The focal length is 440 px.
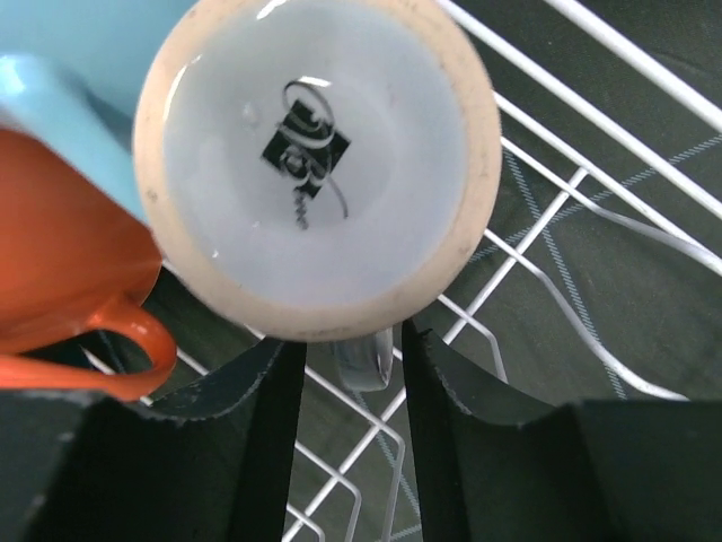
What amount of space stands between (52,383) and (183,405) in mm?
74

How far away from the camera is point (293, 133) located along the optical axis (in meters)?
0.083

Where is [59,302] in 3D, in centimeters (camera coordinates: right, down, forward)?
(-9.5, 1.0, 13.7)

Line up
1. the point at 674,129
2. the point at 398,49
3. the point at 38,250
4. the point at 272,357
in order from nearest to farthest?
the point at 398,49
the point at 272,357
the point at 38,250
the point at 674,129

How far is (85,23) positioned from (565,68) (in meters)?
0.173

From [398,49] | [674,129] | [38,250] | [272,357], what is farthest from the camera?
[674,129]

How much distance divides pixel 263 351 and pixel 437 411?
0.147 ft

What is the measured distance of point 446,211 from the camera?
77 millimetres

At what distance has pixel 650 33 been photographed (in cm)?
17.8

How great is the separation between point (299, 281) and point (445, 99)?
0.041 metres

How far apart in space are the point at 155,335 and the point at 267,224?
10.5cm

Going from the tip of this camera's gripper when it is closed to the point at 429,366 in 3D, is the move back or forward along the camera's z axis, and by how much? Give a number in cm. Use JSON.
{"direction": "back", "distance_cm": 5.1}

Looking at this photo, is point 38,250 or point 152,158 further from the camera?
point 38,250

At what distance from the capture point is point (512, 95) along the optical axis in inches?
7.34

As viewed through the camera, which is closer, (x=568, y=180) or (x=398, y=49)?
(x=398, y=49)

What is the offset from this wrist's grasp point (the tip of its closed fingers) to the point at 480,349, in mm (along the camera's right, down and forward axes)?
(56, 18, 51)

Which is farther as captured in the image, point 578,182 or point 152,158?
point 578,182

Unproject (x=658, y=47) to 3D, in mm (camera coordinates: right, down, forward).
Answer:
(120, -91, 178)

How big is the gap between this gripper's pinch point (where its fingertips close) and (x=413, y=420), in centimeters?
4.0

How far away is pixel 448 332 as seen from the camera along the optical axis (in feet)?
0.658

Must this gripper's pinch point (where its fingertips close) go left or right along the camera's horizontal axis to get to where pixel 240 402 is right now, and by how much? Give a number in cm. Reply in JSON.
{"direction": "left", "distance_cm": 1.8}

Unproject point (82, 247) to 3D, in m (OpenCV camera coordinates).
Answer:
(-0.091, -0.007, 0.143)

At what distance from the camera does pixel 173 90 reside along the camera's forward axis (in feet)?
0.255

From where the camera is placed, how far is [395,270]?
8.0cm

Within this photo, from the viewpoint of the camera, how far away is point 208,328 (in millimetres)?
213

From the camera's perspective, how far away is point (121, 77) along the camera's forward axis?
0.325ft

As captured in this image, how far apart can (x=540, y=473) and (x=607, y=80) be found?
18.8 centimetres
